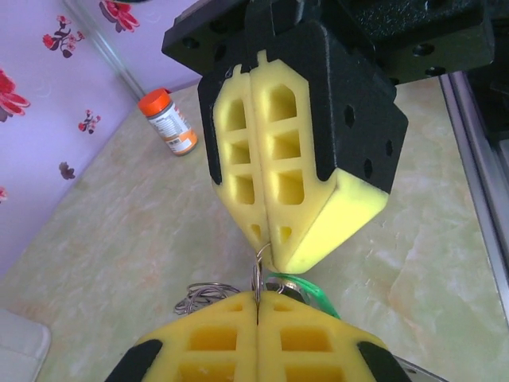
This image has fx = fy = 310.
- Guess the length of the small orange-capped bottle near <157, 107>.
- Somewhere around 0.115 m.
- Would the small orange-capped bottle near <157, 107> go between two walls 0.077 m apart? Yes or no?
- yes
